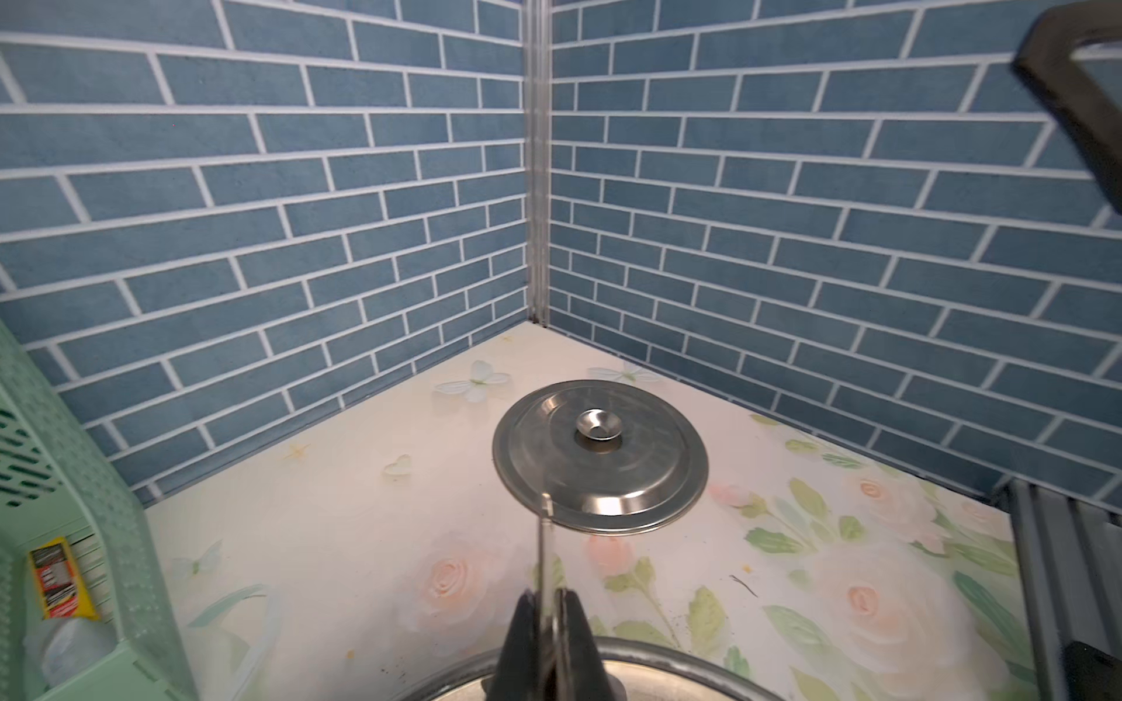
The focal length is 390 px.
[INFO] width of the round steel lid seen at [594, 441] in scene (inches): 10.1
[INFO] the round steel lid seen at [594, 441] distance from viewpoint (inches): 18.5
